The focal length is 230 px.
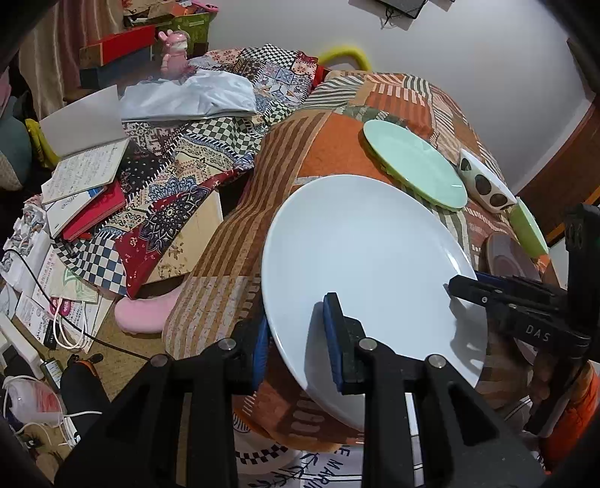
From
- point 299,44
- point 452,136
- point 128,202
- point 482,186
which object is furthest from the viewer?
point 299,44

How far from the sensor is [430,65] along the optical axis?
1027mm

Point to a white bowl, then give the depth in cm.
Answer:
[484, 180], 25.9 cm

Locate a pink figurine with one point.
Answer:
(174,53)

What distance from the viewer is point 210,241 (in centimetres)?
26.3

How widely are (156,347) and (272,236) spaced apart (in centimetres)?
27.3

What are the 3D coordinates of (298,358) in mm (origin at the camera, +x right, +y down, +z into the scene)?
(-1, 51, 93)

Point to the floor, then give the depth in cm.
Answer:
(120, 355), 22.9 cm

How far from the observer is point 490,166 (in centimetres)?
48.1

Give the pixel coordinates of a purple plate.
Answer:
[506, 255]

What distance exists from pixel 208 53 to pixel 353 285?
3.653 ft

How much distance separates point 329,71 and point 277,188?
0.831m

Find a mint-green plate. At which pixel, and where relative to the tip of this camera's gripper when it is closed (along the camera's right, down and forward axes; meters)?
[413,161], offset (0.163, -0.151, 0.161)

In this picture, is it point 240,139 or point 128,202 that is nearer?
point 128,202

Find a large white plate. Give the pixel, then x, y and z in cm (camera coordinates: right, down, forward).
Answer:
[368,285], at (4.5, 2.9, 14.9)

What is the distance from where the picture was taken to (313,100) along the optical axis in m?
0.493

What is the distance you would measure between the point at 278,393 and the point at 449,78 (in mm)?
1892

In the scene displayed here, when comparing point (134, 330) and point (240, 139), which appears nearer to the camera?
point (134, 330)

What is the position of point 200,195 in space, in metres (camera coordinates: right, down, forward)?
(-0.130, -0.061, 0.276)

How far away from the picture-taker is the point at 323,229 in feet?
0.501

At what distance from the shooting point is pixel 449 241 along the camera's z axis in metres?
0.190

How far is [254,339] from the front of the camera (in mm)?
83

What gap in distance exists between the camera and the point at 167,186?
1.298 feet
